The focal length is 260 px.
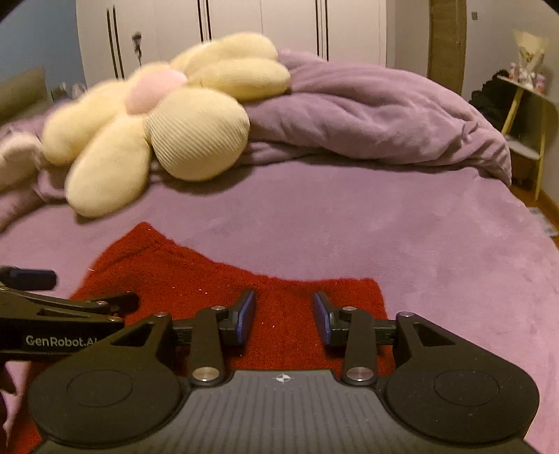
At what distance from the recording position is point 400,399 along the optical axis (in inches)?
1.75

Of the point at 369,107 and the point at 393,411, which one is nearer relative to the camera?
the point at 393,411

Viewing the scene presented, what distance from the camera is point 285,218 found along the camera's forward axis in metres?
0.286

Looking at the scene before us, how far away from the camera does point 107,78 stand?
1487mm

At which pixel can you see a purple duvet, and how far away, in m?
[366,118], 0.337 m

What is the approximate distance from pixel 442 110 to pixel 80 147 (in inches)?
24.72

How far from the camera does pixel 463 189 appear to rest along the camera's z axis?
301mm

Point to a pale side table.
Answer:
(530, 115)

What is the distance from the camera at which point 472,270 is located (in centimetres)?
19.7

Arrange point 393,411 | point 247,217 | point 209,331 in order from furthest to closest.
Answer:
1. point 247,217
2. point 209,331
3. point 393,411

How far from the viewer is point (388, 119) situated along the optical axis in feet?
1.074

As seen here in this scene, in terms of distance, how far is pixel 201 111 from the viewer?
1.024 ft

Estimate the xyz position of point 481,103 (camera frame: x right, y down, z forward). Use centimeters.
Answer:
(147.0, -98.1, 132.5)

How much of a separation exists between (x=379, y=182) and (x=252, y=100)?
0.234m

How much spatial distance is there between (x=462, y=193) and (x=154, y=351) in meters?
0.374

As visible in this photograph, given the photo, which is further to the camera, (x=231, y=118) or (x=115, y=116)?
(x=115, y=116)

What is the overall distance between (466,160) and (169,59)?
6.486 ft

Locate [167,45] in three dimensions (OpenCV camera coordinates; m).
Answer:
(-0.844, -1.385, 1.382)

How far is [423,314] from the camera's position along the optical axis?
17.2 centimetres
